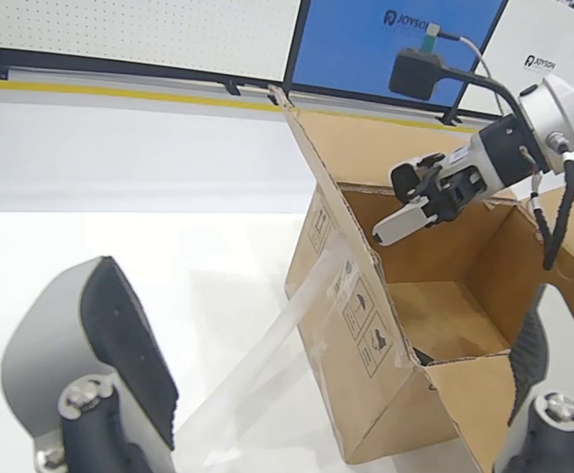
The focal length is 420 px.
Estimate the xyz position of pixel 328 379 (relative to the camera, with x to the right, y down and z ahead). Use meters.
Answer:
(0.042, 0.143, 0.407)

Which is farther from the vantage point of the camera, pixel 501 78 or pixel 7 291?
pixel 501 78

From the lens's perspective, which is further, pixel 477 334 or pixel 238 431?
pixel 477 334

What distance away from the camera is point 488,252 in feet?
1.89

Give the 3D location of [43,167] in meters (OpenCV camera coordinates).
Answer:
(-0.928, -0.263, 1.681)

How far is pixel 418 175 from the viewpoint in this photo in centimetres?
38.9

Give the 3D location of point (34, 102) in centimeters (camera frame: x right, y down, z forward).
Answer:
(-115.8, -61.4, 204.0)

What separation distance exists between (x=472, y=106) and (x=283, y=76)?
1.64m

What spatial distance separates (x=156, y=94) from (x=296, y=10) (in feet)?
2.96

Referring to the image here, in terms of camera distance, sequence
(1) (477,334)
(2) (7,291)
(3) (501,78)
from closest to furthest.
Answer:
(2) (7,291), (1) (477,334), (3) (501,78)

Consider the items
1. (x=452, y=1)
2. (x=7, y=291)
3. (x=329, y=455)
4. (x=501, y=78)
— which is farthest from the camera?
(x=501, y=78)

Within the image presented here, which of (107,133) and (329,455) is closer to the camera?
(329,455)

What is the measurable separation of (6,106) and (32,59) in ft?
1.14

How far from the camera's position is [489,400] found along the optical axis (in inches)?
10.41

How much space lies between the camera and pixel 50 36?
212.2 cm

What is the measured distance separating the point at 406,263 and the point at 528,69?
346.1cm

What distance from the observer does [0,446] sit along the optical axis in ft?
1.08

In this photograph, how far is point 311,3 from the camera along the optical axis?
2.41 meters

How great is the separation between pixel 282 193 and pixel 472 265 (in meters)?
1.38

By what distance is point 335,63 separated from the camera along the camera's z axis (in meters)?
2.69

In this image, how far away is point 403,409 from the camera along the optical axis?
318 millimetres

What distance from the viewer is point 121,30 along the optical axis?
220.2 cm

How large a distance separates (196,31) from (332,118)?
82.20 inches
